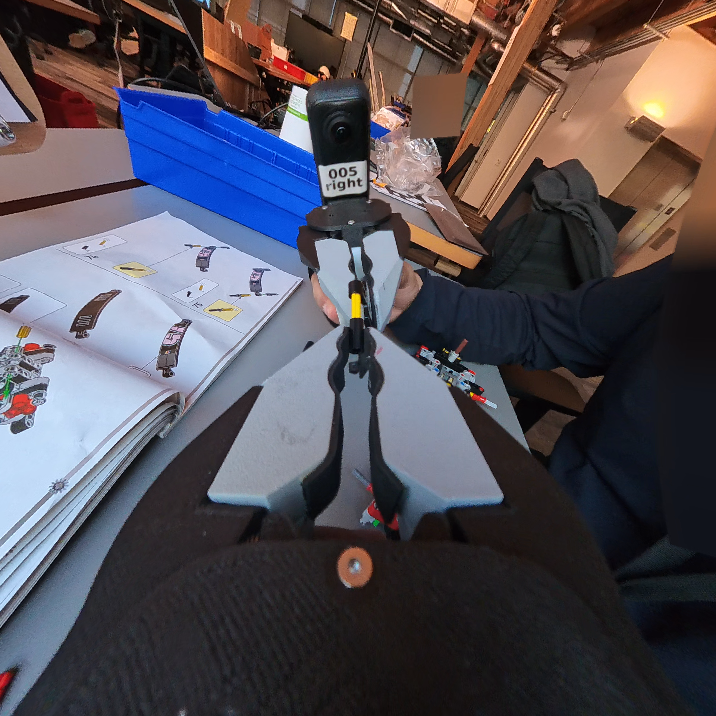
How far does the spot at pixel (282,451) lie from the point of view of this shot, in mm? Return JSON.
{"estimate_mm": 74}
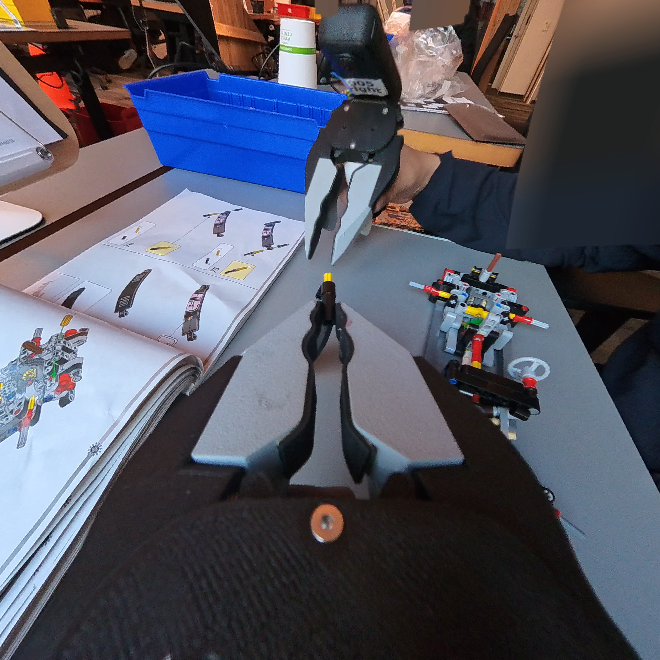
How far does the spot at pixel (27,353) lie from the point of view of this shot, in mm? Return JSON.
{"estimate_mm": 167}
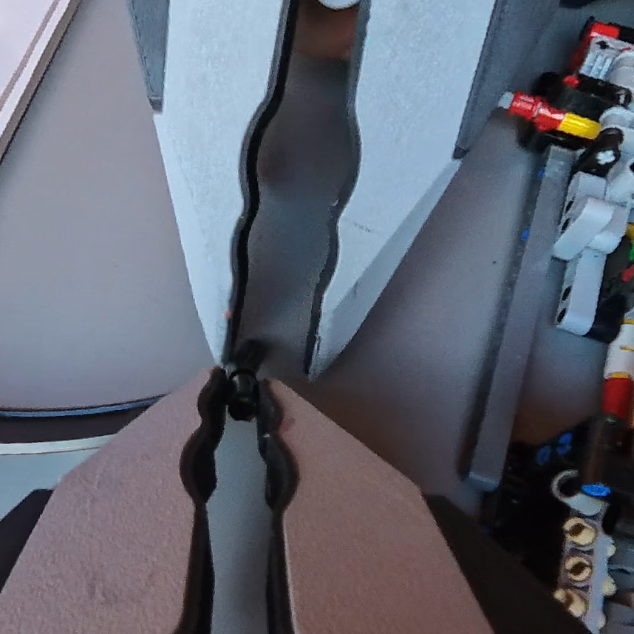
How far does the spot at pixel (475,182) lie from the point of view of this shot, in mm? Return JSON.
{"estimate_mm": 220}
